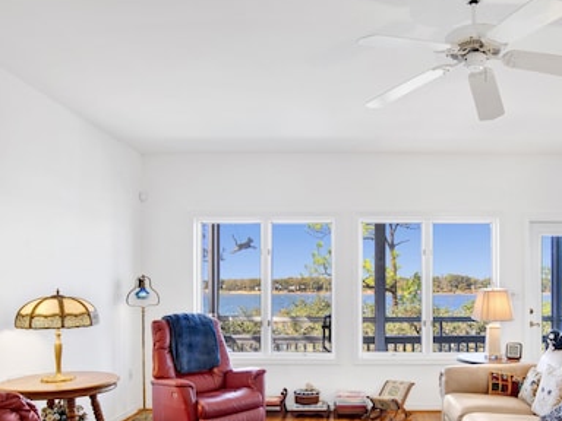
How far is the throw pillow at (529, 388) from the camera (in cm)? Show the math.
Edge pixels: (535, 367), (524, 402)
Real size ≈ 26.6 cm
Size in the image = sqrt((535 - 524)^2 + (402 - 367)^2) = 37 px
Focal length ≈ 520 px
Depth = focal length * real size / size in the image = 520 * 26.6 / 37 = 373.8 cm
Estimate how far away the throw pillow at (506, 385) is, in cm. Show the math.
Edge pixels: (487, 384), (521, 384)
Real size ≈ 25.4 cm
Size in the image = 521 - 487 = 34 px
Depth = focal length * real size / size in the image = 520 * 25.4 / 34 = 388.5 cm
